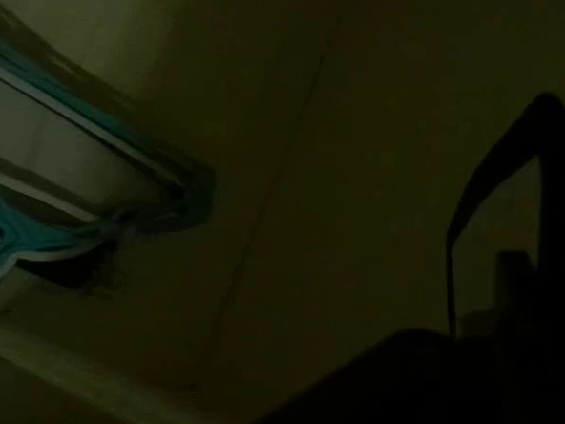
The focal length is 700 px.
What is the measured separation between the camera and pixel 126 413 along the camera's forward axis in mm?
499

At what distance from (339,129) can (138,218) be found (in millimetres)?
326

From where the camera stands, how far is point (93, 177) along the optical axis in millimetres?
727

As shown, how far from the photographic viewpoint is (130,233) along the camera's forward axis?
0.795m

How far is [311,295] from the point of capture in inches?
35.95

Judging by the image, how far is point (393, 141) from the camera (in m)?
0.910

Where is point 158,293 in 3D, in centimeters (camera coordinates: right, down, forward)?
(-14.4, 9.8, 88.5)

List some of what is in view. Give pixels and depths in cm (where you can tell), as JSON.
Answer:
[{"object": "pale rail", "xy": [94, 386], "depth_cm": 52.3}, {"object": "black hanger", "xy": [558, 190]}]

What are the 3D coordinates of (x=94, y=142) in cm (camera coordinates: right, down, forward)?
(-17.5, -6.6, 71.5)

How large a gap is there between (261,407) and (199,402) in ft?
0.319

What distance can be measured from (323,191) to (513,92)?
28.6cm

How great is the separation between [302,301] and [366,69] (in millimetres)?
332

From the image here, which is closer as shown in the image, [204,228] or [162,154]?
[162,154]

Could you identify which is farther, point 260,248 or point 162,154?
point 260,248

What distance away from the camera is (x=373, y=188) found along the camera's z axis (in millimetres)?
907

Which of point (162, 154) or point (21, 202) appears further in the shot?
point (162, 154)

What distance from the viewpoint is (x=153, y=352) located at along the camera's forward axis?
896 millimetres

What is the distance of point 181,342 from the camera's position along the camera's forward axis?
3.044 ft
